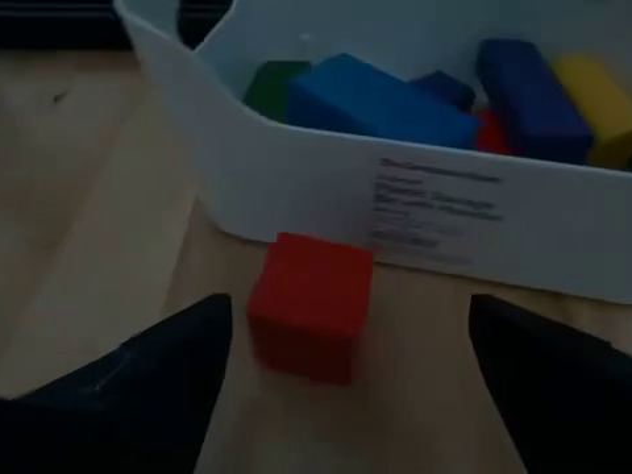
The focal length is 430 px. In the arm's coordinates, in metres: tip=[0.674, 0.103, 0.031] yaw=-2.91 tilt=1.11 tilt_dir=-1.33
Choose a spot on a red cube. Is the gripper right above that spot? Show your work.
Red cube: at (310, 303)
Spot straight below the gripper: (354, 314)
Gap right in the image ≈ -0.012 m
Gap up in the image ≈ 0.003 m
Image right, in the arm's axes = (cos(yaw), sin(yaw)) = (cos(-2.91), sin(-2.91)) = (-0.973, -0.230)
Image up, in the arm's axes = (-sin(yaw), cos(yaw)) = (0.230, -0.973)
Move = gap right · image right + gap up · image up = -0.012 · (-0.973, -0.230) + 0.003 · (0.230, -0.973) = (0.012, 0.000) m
Goal = tip + move = (0.674, 0.103) + (0.012, 0.000) = (0.686, 0.103) m
Length of the move = √(0.012² + 0.000²) = 0.012 m
Lined up (within 0.02 m)? 0.012 < 0.02, so yes
